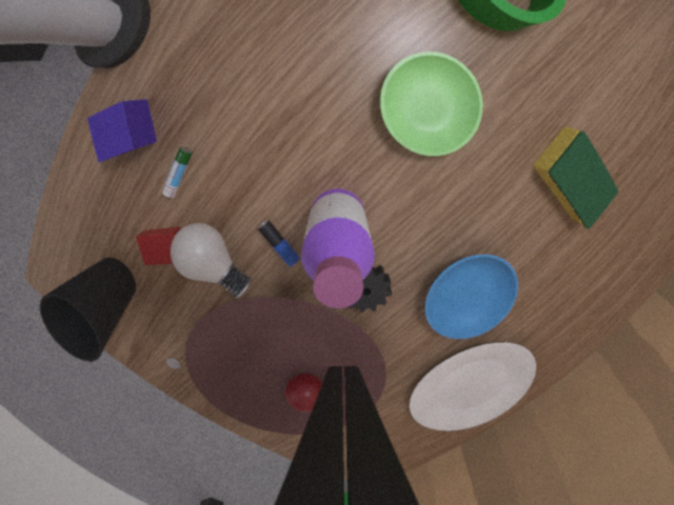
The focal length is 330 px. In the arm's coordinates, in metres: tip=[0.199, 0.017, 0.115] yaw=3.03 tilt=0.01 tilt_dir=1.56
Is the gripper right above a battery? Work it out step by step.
Battery: at (278, 243)
Spot straight below the gripper: (341, 287)
Error right in the picture ≈ -0.058 m
Error up in the picture ≈ -0.023 m (measured in the arm's xy plane; from this camera angle, the point appears above the landing spot)
Picture right, in the arm's axes = (cos(yaw), sin(yaw)) = (cos(3.03), sin(3.03)) = (-0.994, 0.111)
Picture up, in the arm's axes = (-sin(yaw), cos(yaw)) = (-0.111, -0.994)
Move = error right × picture right + error up × picture up = -0.058 × (-0.994, 0.111) + (-0.023) × (-0.111, -0.994) = (0.060, 0.016) m
Goal = tip + move = (0.199, 0.017) + (0.060, 0.016) = (0.259, 0.033) m
Length of the move = √(0.060² + 0.016²) = 0.062 m
Lined up (within 0.02 m)? 0.062 ≥ 0.02, so no
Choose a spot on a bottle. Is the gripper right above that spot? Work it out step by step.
Bottle: at (337, 248)
Spot straight below the gripper: (341, 287)
Error right in the picture ≈ -0.002 m
Error up in the picture ≈ 0.016 m
Picture right, in the arm's axes = (cos(yaw), sin(yaw)) = (cos(3.03), sin(3.03)) = (-0.994, 0.111)
Picture up, in the arm's axes = (-sin(yaw), cos(yaw)) = (-0.111, -0.994)
Move = error right × picture right + error up × picture up = -0.002 × (-0.994, 0.111) + 0.016 × (-0.111, -0.994) = (0.000, -0.016) m
Goal = tip + move = (0.199, 0.017) + (0.000, -0.016) = (0.199, 0.001) m
Length of the move = √(0.000² + (-0.016)²) = 0.016 m
Lined up (within 0.02 m)? 0.016 < 0.02, so yes
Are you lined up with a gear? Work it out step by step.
Gear: at (374, 289)
Spot straight below the gripper: (341, 287)
Error right in the picture ≈ 0.034 m
Error up in the picture ≈ -0.076 m
Picture right, in the arm's axes = (cos(yaw), sin(yaw)) = (cos(3.03), sin(3.03)) = (-0.994, 0.111)
Picture up, in the arm's axes = (-sin(yaw), cos(yaw)) = (-0.111, -0.994)
Move = error right × picture right + error up × picture up = 0.034 × (-0.994, 0.111) + (-0.076) × (-0.111, -0.994) = (-0.025, 0.079) m
Goal = tip + move = (0.199, 0.017) + (-0.025, 0.079) = (0.174, 0.096) m
Length of the move = √((-0.025)² + 0.079²) = 0.083 m
Lined up (within 0.02 m)? 0.083 ≥ 0.02, so no
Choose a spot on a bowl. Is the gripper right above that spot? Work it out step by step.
Bowl: at (431, 103)
Spot straight below the gripper: (341, 287)
Error right in the picture ≈ 0.084 m
Error up in the picture ≈ 0.106 m
Picture right, in the arm's axes = (cos(yaw), sin(yaw)) = (cos(3.03), sin(3.03)) = (-0.994, 0.111)
Picture up, in the arm's axes = (-sin(yaw), cos(yaw)) = (-0.111, -0.994)
Move = error right × picture right + error up × picture up = 0.084 × (-0.994, 0.111) + 0.106 × (-0.111, -0.994) = (-0.095, -0.096) m
Goal = tip + move = (0.199, 0.017) + (-0.095, -0.096) = (0.104, -0.079) m
Length of the move = √((-0.095)² + (-0.096)²) = 0.135 m
Lined up (within 0.02 m)? 0.135 ≥ 0.02, so no
